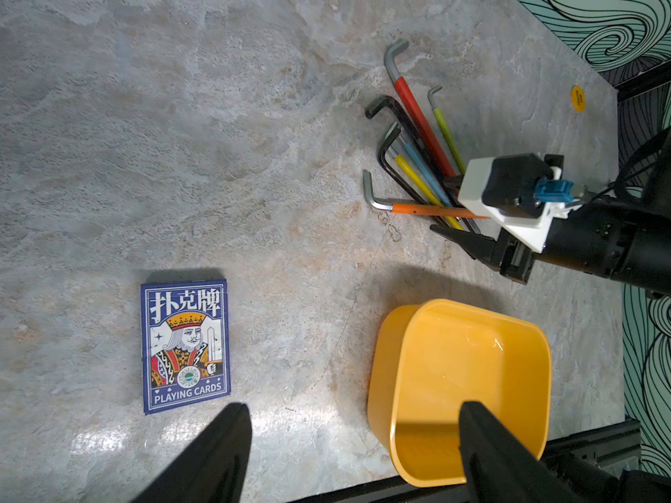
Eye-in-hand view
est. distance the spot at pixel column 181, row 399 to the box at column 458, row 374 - 311mm
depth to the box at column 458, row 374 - 354mm
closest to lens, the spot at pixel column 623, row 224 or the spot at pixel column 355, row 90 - The spot at pixel column 623, row 224
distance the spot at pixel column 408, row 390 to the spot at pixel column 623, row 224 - 253mm
